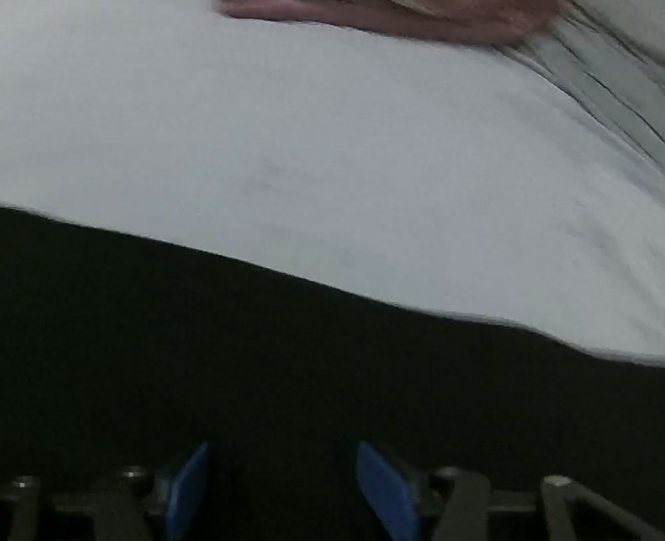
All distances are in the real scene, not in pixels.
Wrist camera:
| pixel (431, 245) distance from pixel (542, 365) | 8.9 cm |
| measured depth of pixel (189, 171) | 27.8 cm |
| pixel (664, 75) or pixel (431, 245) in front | pixel (431, 245) |
